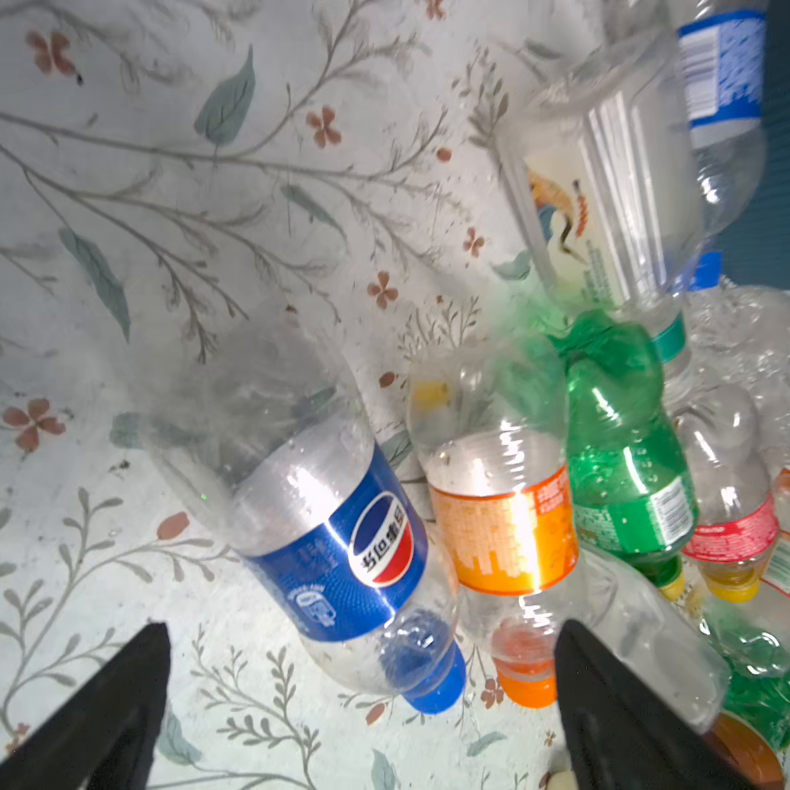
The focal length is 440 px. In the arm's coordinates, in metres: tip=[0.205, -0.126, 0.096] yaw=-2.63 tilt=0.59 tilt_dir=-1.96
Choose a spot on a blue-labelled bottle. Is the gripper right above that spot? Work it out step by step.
Blue-labelled bottle: at (335, 517)
Going straight down, the gripper lands at: (296, 573)
Error right in the picture ≈ 0.011 m
Error up in the picture ≈ 0.015 m
Picture right, in the arm's axes = (cos(yaw), sin(yaw)) = (cos(-2.63), sin(-2.63)) = (-0.872, -0.490)
Picture up, in the arm's axes = (-sin(yaw), cos(yaw)) = (0.490, -0.872)
Move = error right × picture right + error up × picture up = 0.011 × (-0.872, -0.490) + 0.015 × (0.490, -0.872) = (-0.002, -0.018) m
Target = tip + move = (0.205, -0.126) + (-0.002, -0.018) = (0.203, -0.144) m
Length of the move = √((-0.002)² + (-0.018)²) = 0.018 m
Lined up (within 0.02 m)? 0.018 < 0.02, so yes
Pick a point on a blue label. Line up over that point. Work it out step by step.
Blue label: at (343, 577)
Going straight down, the gripper lands at: (296, 573)
Error right in the picture ≈ 0.014 m
Error up in the picture ≈ -0.004 m
Picture right, in the arm's axes = (cos(yaw), sin(yaw)) = (cos(-2.63), sin(-2.63)) = (-0.872, -0.490)
Picture up, in the arm's axes = (-sin(yaw), cos(yaw)) = (0.490, -0.872)
Move = error right × picture right + error up × picture up = 0.014 × (-0.872, -0.490) + (-0.004) × (0.490, -0.872) = (-0.014, -0.003) m
Target = tip + move = (0.205, -0.126) + (-0.014, -0.003) = (0.191, -0.129) m
Length of the move = √((-0.014)² + (-0.003)²) = 0.014 m
Lined up before the move (within 0.02 m)? 0.014 < 0.02, so yes
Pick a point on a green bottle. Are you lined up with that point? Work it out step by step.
Green bottle: at (633, 500)
Going straight down, the gripper lands at: (296, 573)
Error right in the picture ≈ 0.160 m
Error up in the picture ≈ -0.006 m (measured parallel to the ground, though from here the point appears above the landing spot)
Picture right, in the arm's axes = (cos(yaw), sin(yaw)) = (cos(-2.63), sin(-2.63)) = (-0.872, -0.490)
Picture up, in the arm's axes = (-sin(yaw), cos(yaw)) = (0.490, -0.872)
Move = error right × picture right + error up × picture up = 0.160 × (-0.872, -0.490) + (-0.006) × (0.490, -0.872) = (-0.142, -0.073) m
Target = tip + move = (0.205, -0.126) + (-0.142, -0.073) = (0.063, -0.199) m
Length of the move = √((-0.142)² + (-0.073)²) = 0.160 m
Lined up (within 0.02 m)? 0.160 ≥ 0.02, so no
